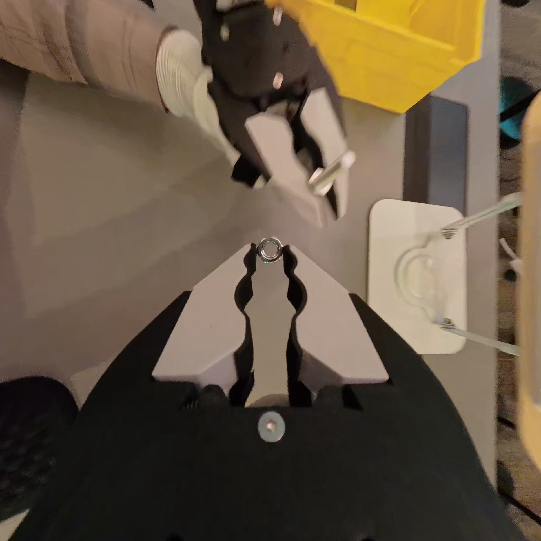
> How far is point (13, 0) from me, looking through this camera?
7.1 in.
> Is it point (325, 312) or point (226, 452) that's farther from the camera?
Point (325, 312).
> Please report the distance between the lens and point (195, 379).
2.5 in.
> I'd like the distance from the camera to point (244, 351).
2.8 in.
> From where this photo was taken, how far away is point (458, 23)?
11.2 in.
> Point (40, 89) is how far from the camera?
10.3 in.
> What distance is there between point (458, 23) and point (13, 0)?
18.2 in.
